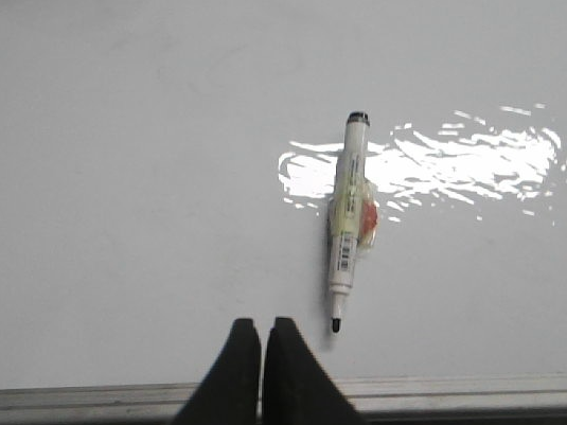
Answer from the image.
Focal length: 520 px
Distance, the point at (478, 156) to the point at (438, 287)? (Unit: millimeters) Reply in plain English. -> Looks like 100 millimeters.
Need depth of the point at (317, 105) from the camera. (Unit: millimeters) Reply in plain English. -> Looks like 373 millimeters.
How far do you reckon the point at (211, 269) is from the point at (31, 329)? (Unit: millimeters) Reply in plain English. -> ~109 millimeters
